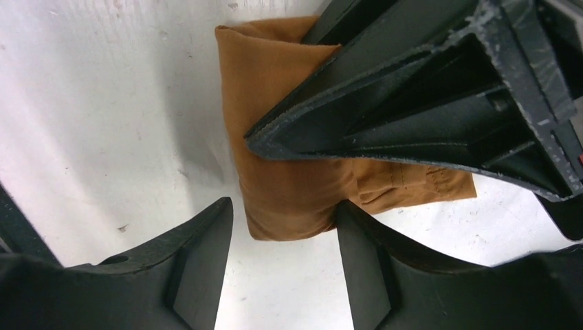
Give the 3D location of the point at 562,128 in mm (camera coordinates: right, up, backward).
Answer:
(78, 10, -84)

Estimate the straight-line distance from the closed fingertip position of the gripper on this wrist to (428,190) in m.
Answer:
0.081

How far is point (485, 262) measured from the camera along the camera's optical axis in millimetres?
280

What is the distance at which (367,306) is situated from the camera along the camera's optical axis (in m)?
0.088

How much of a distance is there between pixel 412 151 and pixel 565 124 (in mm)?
42

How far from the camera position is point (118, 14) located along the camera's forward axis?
10.2cm

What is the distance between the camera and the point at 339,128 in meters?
0.103

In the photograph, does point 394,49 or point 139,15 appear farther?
point 139,15

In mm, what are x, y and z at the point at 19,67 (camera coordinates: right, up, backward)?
(-95, 34, -104)

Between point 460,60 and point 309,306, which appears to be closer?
point 460,60

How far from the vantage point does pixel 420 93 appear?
0.296ft

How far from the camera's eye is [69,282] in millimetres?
41

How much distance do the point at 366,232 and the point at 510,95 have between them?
0.175ft

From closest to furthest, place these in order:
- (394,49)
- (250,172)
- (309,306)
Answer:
(394,49), (250,172), (309,306)

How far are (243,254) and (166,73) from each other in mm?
122

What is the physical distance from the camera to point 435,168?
0.515 feet

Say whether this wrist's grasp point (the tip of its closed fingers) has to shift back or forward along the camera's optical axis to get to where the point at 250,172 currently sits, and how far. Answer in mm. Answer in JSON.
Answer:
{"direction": "back", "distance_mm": 24}

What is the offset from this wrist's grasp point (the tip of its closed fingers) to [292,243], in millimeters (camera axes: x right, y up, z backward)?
(5, -34, -48)

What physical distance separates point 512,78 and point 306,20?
7.4cm

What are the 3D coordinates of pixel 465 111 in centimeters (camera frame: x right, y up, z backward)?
(5.5, 1.7, -9.2)

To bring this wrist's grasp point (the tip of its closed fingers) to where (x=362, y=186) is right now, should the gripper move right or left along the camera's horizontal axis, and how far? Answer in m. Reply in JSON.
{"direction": "right", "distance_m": 0.042}

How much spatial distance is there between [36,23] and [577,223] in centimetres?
23.2

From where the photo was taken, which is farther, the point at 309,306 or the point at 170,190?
the point at 309,306

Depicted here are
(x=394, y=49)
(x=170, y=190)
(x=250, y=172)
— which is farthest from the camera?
(x=170, y=190)

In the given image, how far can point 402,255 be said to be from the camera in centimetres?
7.3

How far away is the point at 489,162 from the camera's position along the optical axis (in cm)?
10.4

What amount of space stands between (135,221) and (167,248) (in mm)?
90
